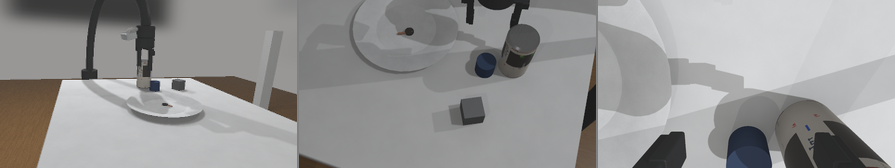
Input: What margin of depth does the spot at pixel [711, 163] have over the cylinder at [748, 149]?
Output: 4.9 cm
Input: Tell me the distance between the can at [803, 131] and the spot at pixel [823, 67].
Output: 7.9 cm
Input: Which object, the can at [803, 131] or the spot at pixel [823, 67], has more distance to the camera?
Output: the spot at pixel [823, 67]
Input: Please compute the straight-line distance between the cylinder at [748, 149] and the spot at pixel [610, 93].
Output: 14.9 cm
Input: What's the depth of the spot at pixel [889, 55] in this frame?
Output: 21.5 cm
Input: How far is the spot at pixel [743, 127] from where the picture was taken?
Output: 22.8 cm
